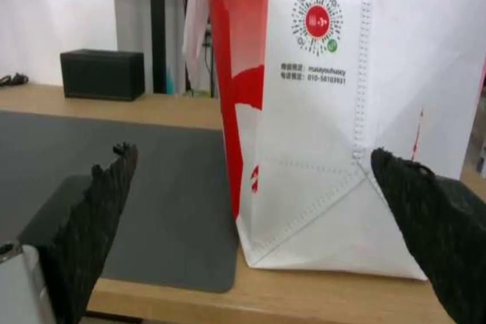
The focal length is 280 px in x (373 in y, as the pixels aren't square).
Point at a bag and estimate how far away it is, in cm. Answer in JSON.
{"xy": [321, 119], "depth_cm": 25.8}
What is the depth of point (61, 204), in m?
0.082
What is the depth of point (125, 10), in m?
0.911
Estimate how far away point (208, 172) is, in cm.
49.1
